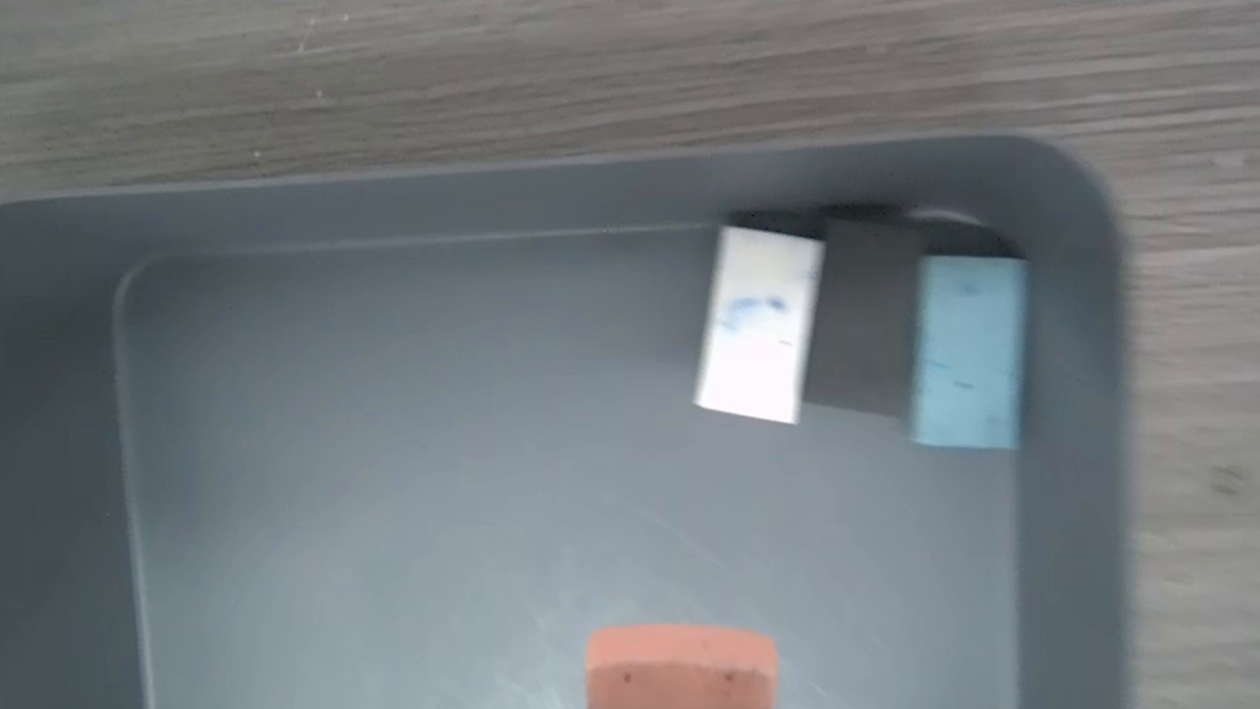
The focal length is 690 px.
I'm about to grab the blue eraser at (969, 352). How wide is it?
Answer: 26 millimeters
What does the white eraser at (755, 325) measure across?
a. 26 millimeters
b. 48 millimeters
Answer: a. 26 millimeters
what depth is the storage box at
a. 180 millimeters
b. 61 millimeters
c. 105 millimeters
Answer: a. 180 millimeters
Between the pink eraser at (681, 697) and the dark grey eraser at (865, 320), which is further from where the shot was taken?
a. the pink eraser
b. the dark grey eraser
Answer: b. the dark grey eraser
